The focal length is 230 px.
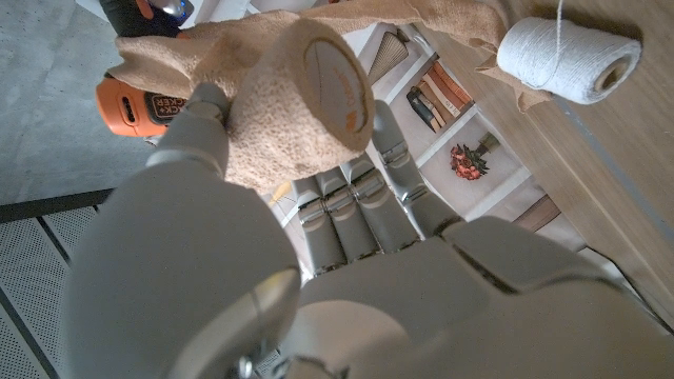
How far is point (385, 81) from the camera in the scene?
24.23 inches

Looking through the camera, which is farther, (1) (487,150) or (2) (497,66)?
(1) (487,150)

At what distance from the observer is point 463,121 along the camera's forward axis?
1.901ft

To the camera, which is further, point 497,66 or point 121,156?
point 121,156

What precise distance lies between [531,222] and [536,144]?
0.714 feet

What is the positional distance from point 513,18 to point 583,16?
3.46 inches

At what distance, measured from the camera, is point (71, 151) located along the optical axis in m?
0.98

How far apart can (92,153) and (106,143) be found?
0.07 m

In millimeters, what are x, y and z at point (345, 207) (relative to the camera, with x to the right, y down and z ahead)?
(7, 6, 120)

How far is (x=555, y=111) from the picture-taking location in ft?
1.10

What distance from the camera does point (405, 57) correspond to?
585 millimetres

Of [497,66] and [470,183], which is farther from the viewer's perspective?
[470,183]

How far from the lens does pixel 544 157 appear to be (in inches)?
17.47

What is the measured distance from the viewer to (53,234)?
1019 mm

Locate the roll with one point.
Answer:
[305,95]

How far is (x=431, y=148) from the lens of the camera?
2.001 feet

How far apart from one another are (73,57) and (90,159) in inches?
20.08

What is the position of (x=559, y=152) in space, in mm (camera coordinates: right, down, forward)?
(378, -66, 389)
